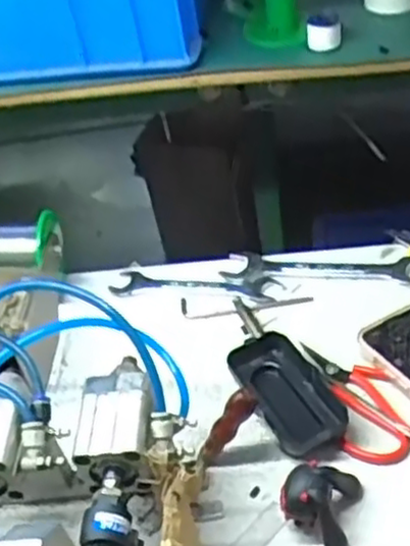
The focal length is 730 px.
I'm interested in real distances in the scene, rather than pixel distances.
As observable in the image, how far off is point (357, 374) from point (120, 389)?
198mm

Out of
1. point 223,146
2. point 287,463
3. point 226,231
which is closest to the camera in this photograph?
point 287,463

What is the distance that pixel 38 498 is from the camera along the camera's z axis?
1.679 feet

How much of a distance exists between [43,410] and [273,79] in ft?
1.128

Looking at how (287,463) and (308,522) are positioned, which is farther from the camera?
(287,463)

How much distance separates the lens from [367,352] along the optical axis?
54.6 centimetres

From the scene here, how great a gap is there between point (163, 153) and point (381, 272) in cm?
108.1

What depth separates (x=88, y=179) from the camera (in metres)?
2.098

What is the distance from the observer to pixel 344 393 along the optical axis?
1.746ft

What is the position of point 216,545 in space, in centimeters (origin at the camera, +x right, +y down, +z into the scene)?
(0.6, 17.6, 45.6)

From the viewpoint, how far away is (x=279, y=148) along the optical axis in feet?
5.406

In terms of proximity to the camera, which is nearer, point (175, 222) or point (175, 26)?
point (175, 26)

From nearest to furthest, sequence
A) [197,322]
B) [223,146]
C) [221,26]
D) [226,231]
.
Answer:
[197,322], [221,26], [223,146], [226,231]

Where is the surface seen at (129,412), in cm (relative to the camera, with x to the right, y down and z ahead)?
(-4.3, 8.0, 42.1)

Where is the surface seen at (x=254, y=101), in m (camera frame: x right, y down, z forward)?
(0.046, -0.148, 0.684)

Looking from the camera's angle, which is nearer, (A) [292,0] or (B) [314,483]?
(B) [314,483]

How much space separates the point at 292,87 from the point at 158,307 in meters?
0.217

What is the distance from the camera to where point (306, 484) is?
1.439 feet

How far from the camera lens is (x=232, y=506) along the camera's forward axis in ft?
1.575

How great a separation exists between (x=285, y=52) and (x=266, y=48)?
0.052 feet

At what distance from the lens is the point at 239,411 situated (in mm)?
477

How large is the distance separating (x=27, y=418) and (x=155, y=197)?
1368 millimetres

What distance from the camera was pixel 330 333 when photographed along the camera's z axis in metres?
0.580
